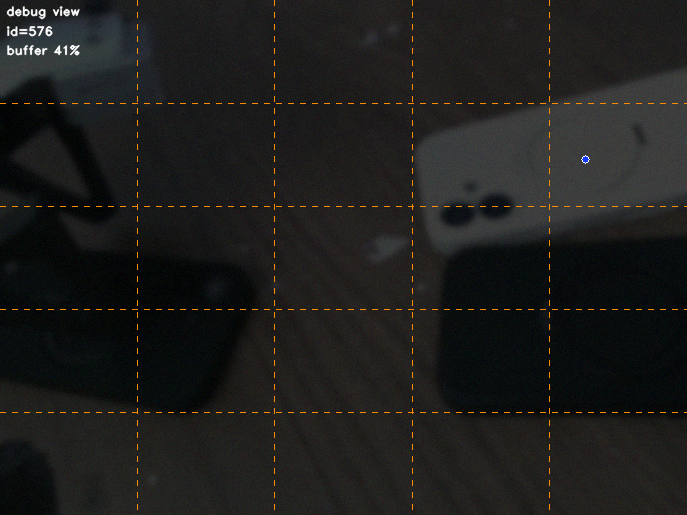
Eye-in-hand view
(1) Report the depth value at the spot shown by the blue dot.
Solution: about 13.5 in
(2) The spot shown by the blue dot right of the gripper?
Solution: yes
